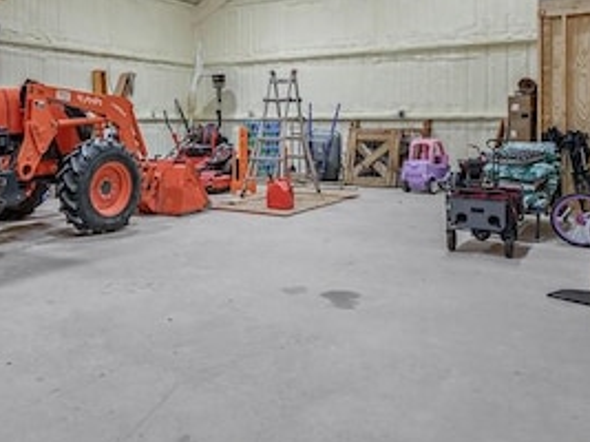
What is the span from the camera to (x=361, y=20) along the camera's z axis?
1216cm

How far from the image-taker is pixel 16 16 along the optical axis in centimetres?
923

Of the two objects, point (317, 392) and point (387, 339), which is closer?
point (317, 392)

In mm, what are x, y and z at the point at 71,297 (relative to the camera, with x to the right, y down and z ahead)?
(-1416, 482, 3758)

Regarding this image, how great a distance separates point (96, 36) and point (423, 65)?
20.4 feet

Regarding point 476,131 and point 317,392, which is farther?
point 476,131

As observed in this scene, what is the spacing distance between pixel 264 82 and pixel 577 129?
6.99m

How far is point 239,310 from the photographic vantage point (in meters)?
3.70

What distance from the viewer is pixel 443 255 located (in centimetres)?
558

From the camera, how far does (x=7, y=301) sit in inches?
141

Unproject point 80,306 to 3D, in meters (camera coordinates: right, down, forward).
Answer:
(-1.30, 0.51, 3.60)

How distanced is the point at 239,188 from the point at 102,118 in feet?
10.1

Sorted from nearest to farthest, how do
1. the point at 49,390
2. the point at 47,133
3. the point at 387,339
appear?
the point at 49,390
the point at 387,339
the point at 47,133

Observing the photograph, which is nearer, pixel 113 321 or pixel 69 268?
pixel 113 321

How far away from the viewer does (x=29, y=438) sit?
2092 mm

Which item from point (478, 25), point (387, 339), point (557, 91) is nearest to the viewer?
point (387, 339)

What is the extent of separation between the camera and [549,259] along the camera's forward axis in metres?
5.61

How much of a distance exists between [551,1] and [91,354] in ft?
23.7

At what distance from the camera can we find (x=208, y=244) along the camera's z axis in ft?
18.5

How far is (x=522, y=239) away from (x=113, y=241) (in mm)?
3970

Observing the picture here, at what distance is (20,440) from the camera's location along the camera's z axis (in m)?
2.07

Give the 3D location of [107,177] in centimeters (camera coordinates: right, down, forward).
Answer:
(-194, -44, 603)

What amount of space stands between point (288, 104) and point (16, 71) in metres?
5.37
